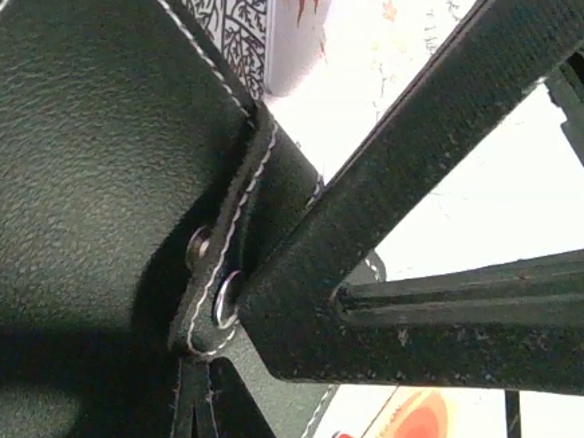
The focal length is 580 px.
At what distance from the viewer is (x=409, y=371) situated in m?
0.086

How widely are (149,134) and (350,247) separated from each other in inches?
1.33

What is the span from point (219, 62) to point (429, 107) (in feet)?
0.123

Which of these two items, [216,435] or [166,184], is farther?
[166,184]

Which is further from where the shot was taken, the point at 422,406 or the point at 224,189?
the point at 422,406

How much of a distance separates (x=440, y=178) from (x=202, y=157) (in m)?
0.037

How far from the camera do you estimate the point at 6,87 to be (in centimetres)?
7.1

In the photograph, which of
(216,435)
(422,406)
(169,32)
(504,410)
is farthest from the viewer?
(504,410)

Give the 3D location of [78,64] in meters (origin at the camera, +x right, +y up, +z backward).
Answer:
(-0.030, 0.022, -0.077)

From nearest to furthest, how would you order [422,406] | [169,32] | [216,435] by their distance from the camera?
[216,435], [169,32], [422,406]

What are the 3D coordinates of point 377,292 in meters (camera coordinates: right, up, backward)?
(0.013, -0.012, -0.100)

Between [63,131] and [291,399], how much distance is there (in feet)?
0.249

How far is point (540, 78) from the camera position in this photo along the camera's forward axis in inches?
2.78

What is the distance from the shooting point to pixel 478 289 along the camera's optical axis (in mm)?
97

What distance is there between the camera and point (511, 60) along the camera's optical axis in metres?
0.071

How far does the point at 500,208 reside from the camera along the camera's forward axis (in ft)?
0.695

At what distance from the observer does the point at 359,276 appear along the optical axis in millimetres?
108

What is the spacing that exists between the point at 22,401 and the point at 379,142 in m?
0.061

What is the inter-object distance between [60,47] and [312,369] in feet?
0.195

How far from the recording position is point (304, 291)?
8.8 cm

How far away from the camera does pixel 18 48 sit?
0.072m

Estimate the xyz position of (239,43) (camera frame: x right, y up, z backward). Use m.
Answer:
(-0.010, 0.034, -0.109)
